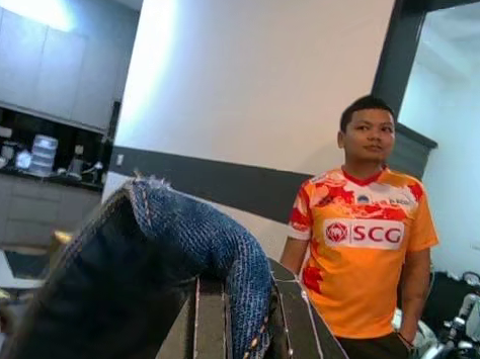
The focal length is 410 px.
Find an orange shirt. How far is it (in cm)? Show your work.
Location: (364, 255)
Edges: (347, 174), (387, 333)
Apparent size = sqrt((387 - 347)^2 + (333 - 174)^2) = 164 px
Real size: about 47.9 cm
Distance = focal length * real size / apparent size = 410 * 47.9 / 164 = 119.8 cm
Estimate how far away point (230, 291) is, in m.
0.083
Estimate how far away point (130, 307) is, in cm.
11.4
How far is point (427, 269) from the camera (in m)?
1.211
